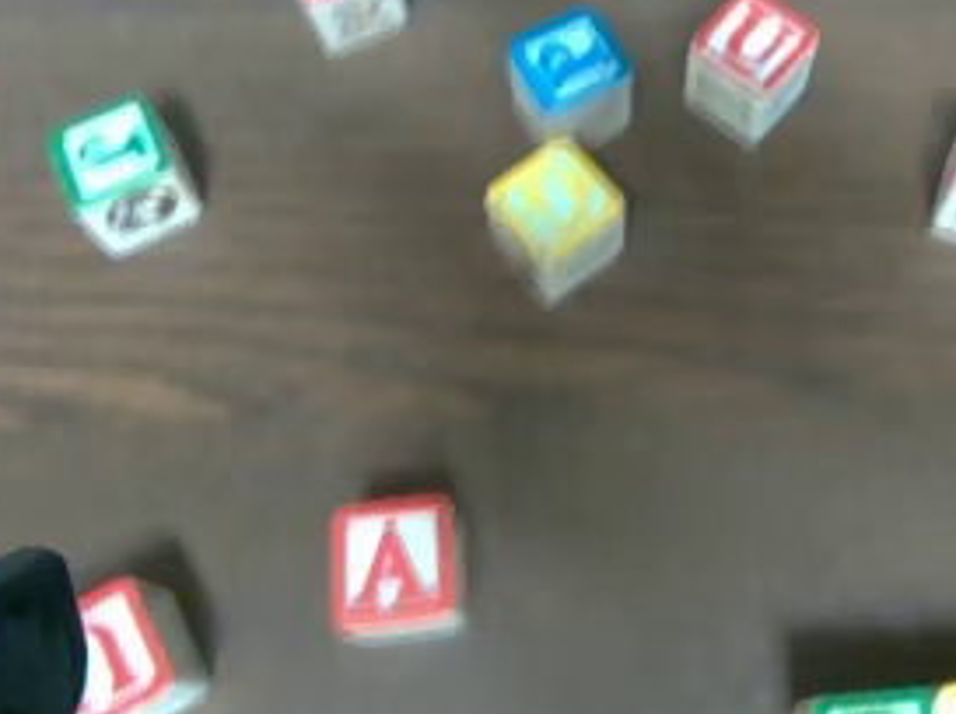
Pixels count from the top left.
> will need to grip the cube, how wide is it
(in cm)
approx. 3.2 cm
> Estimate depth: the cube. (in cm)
approx. 28.4 cm
